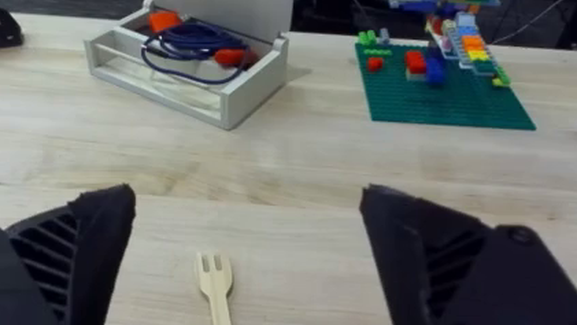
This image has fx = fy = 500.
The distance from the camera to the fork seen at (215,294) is 12.9in.
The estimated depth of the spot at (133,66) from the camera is 20.5in.
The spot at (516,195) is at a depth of 17.3in.
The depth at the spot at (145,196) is 15.6in.
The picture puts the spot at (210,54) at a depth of 19.4in.
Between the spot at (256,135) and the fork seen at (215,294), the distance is 7.3in.
